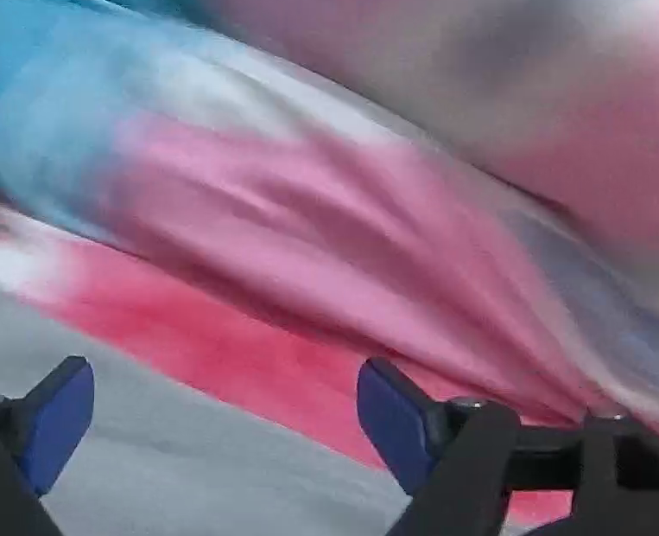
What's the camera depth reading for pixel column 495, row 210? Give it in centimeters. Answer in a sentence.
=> Pixel column 495, row 210 has a depth from the camera of 36.7 centimetres.
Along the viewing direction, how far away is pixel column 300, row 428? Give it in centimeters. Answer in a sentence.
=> Pixel column 300, row 428 is at a depth of 28.8 centimetres.
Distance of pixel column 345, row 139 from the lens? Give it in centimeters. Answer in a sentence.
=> The scene depth at pixel column 345, row 139 is 36.9 centimetres.
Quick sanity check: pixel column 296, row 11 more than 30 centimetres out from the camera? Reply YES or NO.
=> YES.
